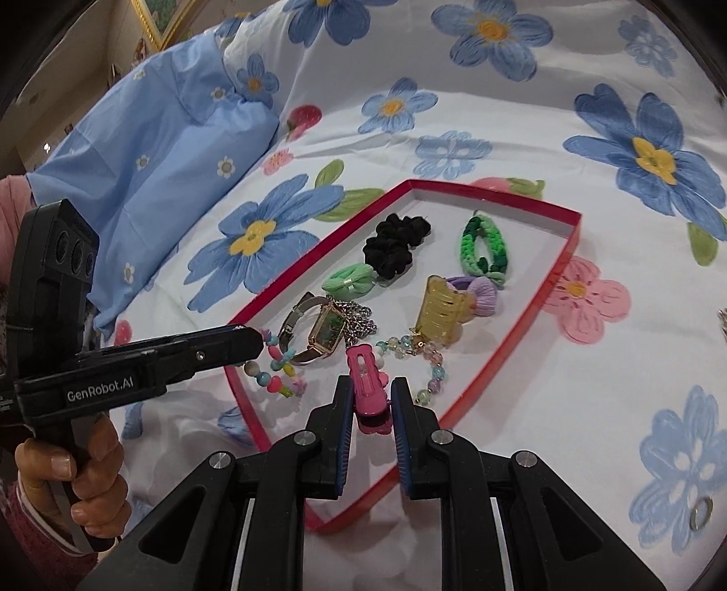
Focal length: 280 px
The surface at (555, 150) vs the surface at (222, 271): is the first one farther from the camera?
A: Yes
B: No
B: No

Let me know the depth of the surface at (425, 229).
A: 198.2 cm
B: 26.2 cm
C: 101.0 cm
D: 51.5 cm
B: 26.2 cm

is the surface at (143, 204) further away than 18 cm from cam
A: Yes
B: No
A: Yes

How far from the camera would you say the surface at (411, 150) is?
A: 12.8 cm
B: 35.9 cm
C: 21.4 cm
B: 35.9 cm

how far the surface at (222, 271) from the surface at (202, 391)
A: 8.0 cm
B: 12.8 cm
C: 20.3 cm
D: 32.2 cm
C: 20.3 cm

Depth of the surface at (202, 391) from the viewer?
A: 47.0 cm
B: 10.3 cm
C: 100.7 cm
D: 22.0 cm
D: 22.0 cm

Roughly how far is the surface at (143, 204) from the surface at (555, 150) in the actual scene?
A: 177.6 cm
B: 76.1 cm
C: 116.2 cm
B: 76.1 cm

